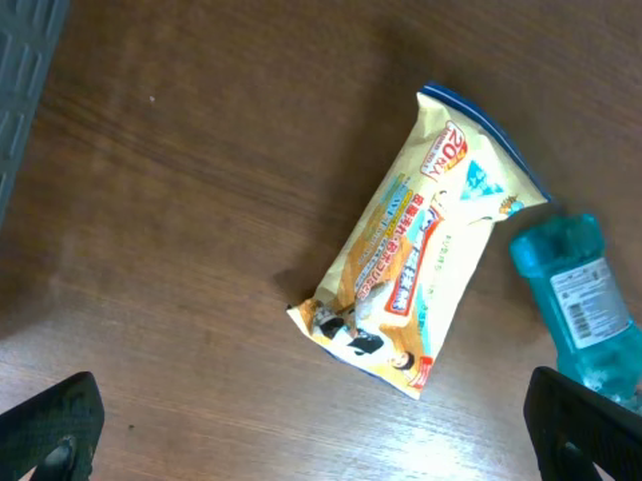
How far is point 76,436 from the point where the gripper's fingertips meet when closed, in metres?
0.048

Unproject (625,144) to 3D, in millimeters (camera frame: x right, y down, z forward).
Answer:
(261, -82, 371)

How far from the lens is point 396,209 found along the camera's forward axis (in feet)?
0.974

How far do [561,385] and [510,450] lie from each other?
38.0 centimetres

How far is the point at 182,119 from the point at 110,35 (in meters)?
0.071

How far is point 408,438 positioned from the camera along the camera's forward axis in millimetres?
381

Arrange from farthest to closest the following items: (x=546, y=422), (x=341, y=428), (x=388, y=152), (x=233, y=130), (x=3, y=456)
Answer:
(x=341, y=428)
(x=388, y=152)
(x=233, y=130)
(x=546, y=422)
(x=3, y=456)

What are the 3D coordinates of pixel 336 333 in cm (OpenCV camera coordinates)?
(1.1, 6.5, 30.3)

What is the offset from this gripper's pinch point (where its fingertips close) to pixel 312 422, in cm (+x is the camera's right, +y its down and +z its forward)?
(-0.5, 11.9, 26.7)

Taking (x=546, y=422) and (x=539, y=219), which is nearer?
(x=546, y=422)

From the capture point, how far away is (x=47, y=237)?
0.304 m

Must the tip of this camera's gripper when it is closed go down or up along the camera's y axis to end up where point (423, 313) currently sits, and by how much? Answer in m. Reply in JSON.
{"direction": "down", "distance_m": 0.023}

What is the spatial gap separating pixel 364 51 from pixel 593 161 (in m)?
0.217

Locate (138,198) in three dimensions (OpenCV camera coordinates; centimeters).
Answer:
(-13.1, -3.0, 31.0)

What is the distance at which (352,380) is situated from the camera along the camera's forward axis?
362 millimetres

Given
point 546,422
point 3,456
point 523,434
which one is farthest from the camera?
point 523,434

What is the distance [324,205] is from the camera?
0.335 m

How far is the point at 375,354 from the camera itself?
0.309 m

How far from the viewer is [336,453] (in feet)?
1.216

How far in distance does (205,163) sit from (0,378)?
0.218 m

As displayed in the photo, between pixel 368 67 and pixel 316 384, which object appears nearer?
pixel 368 67

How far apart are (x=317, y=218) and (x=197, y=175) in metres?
0.095

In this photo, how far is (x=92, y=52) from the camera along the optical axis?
291mm

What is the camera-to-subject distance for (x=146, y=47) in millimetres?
296

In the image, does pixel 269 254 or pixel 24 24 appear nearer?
pixel 24 24

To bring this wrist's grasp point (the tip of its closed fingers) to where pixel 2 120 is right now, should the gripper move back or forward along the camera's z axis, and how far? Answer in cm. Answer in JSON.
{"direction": "forward", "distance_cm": 12.8}

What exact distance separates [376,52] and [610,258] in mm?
275
